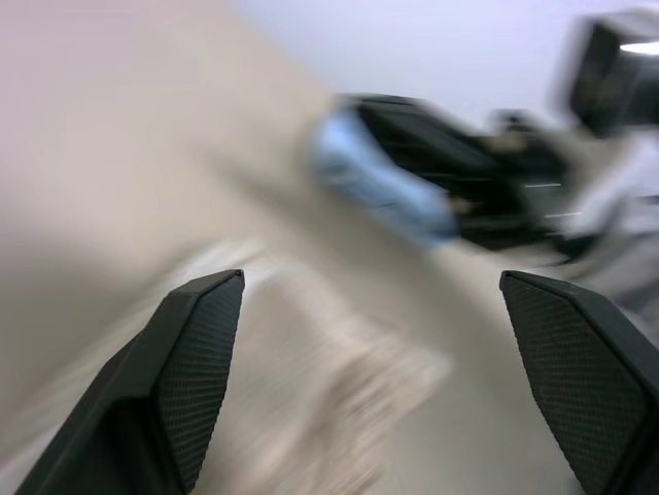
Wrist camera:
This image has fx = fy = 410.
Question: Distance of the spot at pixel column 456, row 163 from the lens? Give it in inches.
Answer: ~7.1 in

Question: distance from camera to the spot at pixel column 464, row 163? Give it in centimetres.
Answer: ~17.9 cm

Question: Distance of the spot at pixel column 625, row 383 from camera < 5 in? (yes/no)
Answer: yes

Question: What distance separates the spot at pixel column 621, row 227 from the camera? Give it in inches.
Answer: ~8.0 in

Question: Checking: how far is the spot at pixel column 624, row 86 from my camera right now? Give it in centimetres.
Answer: ~14.9 cm

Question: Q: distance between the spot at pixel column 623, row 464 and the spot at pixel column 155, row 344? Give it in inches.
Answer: ~3.0 in

